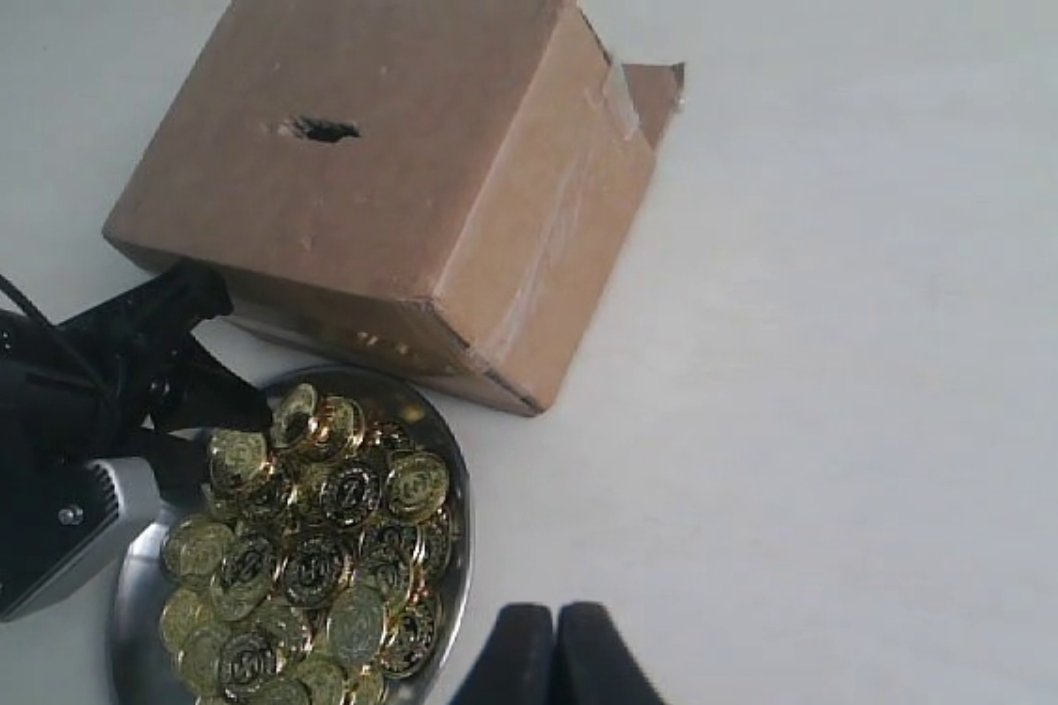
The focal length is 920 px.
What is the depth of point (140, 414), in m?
0.35
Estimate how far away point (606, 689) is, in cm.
9.3
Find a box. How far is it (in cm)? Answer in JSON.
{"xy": [408, 179], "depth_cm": 35.2}
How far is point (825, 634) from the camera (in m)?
0.33
